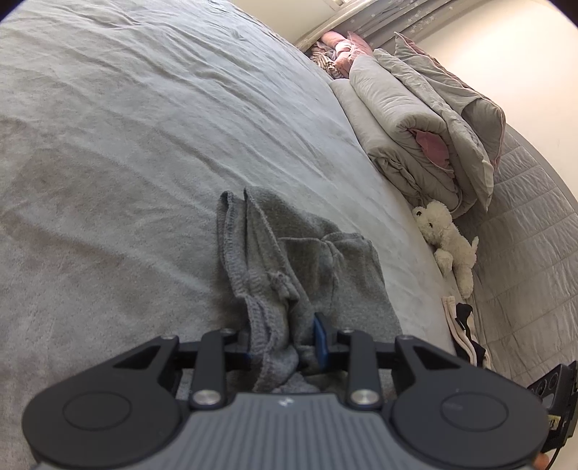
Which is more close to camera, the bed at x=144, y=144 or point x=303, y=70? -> Pretty sure it's the bed at x=144, y=144.
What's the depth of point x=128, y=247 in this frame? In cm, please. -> Somewhere near 12.7 cm.
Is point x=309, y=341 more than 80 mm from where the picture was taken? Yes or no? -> Yes
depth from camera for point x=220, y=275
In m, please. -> It's 0.162 m away.
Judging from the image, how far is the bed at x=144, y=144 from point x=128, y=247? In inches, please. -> roughly 3.4 in
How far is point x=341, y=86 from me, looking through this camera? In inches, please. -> Its depth is about 35.5 in.
